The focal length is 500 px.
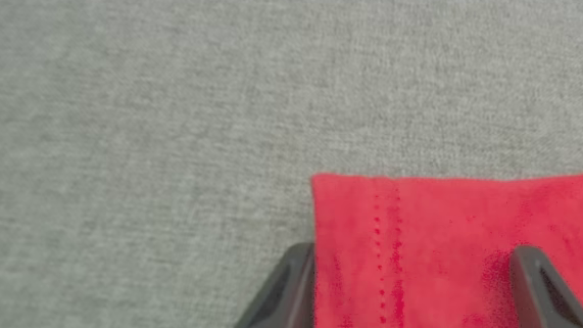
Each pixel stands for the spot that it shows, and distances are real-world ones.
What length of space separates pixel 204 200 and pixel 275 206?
15 millimetres

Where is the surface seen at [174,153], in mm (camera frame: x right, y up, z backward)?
(-26, 2, -130)

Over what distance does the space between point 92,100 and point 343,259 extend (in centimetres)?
7.8

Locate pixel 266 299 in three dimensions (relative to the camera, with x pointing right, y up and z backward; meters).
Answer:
(-0.004, -0.023, -0.089)

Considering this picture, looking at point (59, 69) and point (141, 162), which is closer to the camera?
point (141, 162)

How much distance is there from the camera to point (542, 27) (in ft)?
0.517

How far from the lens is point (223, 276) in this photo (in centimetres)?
10.8

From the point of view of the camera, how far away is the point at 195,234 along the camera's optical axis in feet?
0.378

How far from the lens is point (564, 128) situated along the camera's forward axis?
128 mm

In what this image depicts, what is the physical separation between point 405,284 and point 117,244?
60 mm

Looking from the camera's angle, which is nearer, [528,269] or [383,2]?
[528,269]

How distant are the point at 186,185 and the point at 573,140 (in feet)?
0.327

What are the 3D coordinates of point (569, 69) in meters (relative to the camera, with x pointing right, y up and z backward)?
(0.085, 0.031, -0.143)

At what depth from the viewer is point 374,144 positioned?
12.8cm

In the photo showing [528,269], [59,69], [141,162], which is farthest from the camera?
[59,69]

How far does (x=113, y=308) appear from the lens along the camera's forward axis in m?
0.106

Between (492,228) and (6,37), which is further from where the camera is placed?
(6,37)

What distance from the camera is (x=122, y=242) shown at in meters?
0.115

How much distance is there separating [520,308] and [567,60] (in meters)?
0.096

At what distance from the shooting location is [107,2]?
0.171 meters

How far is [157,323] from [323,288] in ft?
0.104

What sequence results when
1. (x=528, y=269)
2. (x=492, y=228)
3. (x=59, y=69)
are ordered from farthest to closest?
(x=59, y=69) > (x=492, y=228) > (x=528, y=269)

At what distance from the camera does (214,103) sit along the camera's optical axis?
14.0 centimetres
